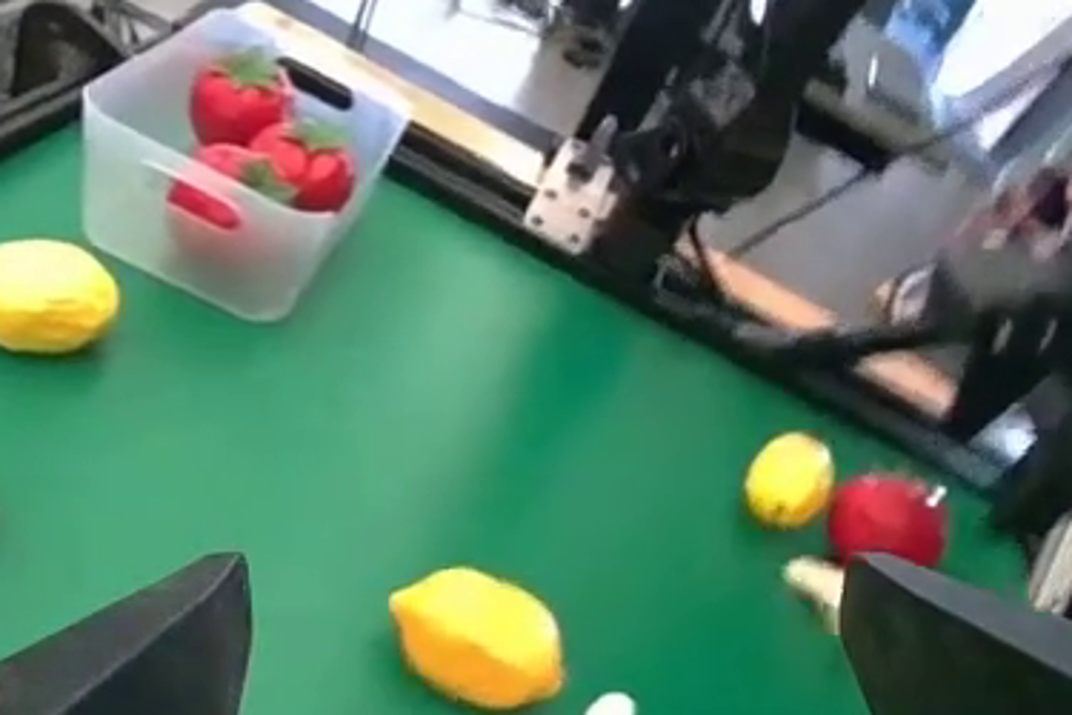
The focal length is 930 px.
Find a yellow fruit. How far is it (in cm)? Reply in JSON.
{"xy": [35, 293], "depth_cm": 41.4}
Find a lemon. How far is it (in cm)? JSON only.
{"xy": [790, 470], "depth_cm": 57.1}
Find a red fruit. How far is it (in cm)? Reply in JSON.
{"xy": [307, 150], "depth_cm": 54.7}
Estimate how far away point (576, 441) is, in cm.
56.3
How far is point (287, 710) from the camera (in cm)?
36.8
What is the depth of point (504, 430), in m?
0.544
